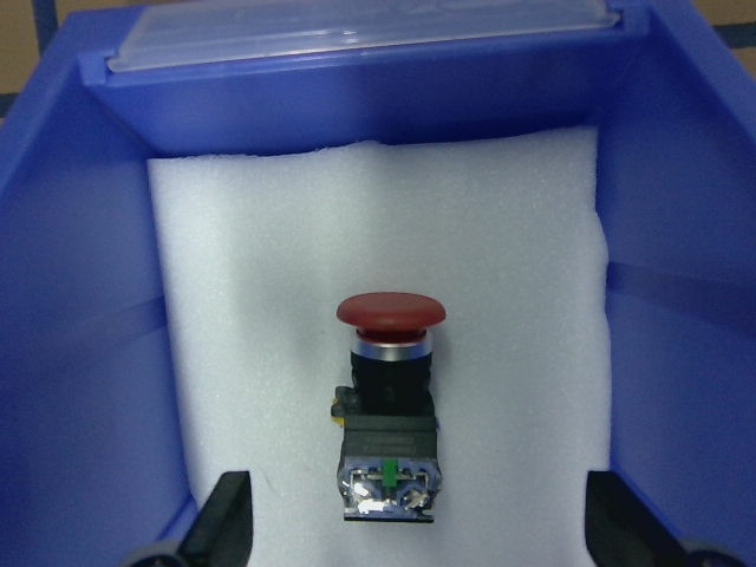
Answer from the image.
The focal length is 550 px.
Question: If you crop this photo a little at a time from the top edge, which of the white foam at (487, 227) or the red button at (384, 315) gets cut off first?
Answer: the white foam

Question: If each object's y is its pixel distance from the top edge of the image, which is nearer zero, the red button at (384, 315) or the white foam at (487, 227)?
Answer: the white foam

